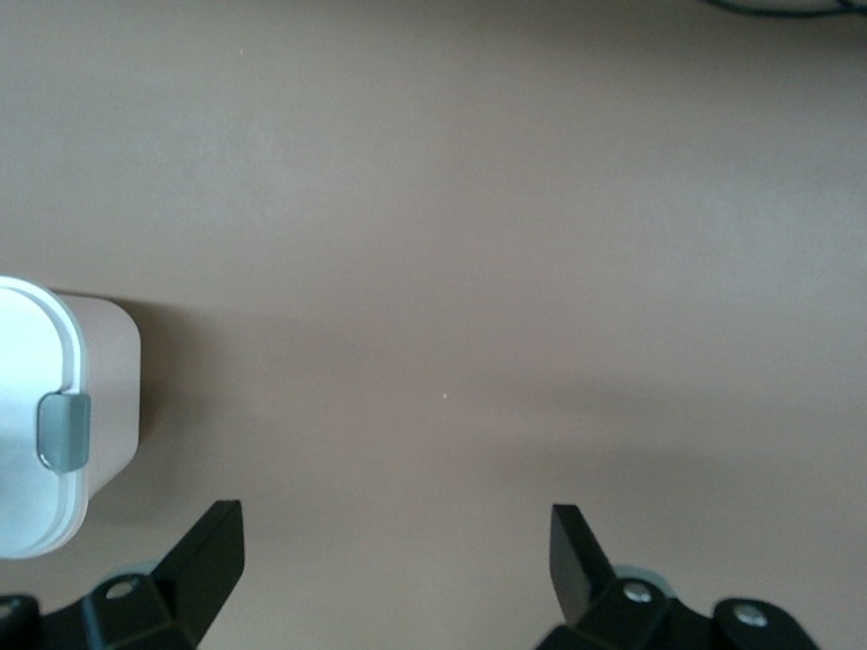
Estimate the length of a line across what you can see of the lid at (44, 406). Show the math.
Real size ≈ 22.2 cm
Edge pixels: (44, 290), (44, 551)
Size in the image = 551 - 290 = 261 px
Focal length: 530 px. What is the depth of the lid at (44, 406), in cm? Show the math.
Depth = focal length × real size / size in the image = 530 × 22.2 / 261 = 45.1 cm
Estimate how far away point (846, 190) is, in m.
0.546
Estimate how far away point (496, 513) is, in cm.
59.5
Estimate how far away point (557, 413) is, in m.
0.579
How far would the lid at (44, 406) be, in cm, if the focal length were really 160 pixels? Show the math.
Depth = focal length × real size / size in the image = 160 × 22.2 / 261 = 13.6 cm
